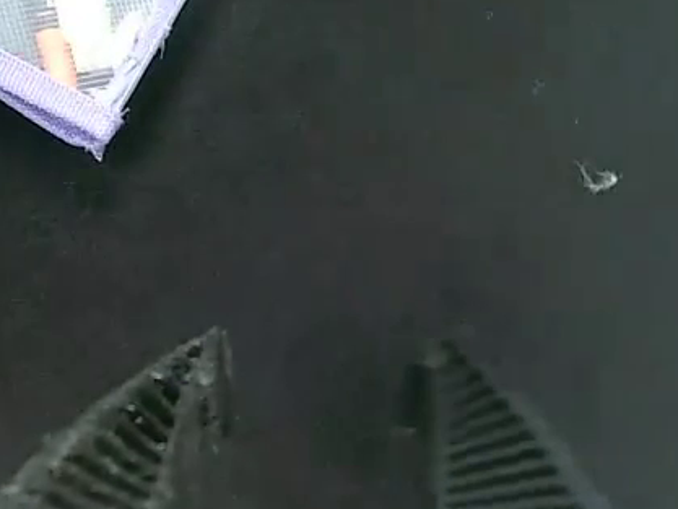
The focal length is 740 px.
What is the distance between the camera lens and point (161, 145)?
265mm

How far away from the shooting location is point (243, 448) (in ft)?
0.896

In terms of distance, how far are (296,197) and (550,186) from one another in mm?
129

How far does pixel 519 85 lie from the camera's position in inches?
13.50

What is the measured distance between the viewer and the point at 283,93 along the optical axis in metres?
0.288

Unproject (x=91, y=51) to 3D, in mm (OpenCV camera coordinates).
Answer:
(-86, -70, 252)

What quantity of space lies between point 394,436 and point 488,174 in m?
0.122

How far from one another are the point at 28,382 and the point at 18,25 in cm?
11.9

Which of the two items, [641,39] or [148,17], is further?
[641,39]

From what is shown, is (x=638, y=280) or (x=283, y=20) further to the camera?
(x=638, y=280)

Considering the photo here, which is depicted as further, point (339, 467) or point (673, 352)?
point (673, 352)

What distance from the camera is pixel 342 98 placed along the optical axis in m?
0.300

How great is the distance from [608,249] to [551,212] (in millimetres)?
38

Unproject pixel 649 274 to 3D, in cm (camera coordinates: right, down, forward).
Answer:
(15.2, 1.0, 37.2)

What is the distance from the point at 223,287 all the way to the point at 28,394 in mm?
76

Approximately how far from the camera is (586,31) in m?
0.364

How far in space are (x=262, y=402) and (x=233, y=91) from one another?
11.8 cm

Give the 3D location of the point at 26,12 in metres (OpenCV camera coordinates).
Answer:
(-0.105, -0.081, 0.243)

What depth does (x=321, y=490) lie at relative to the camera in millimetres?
287

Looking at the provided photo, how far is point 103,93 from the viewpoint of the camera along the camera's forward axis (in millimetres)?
251

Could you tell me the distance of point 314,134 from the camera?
294 mm
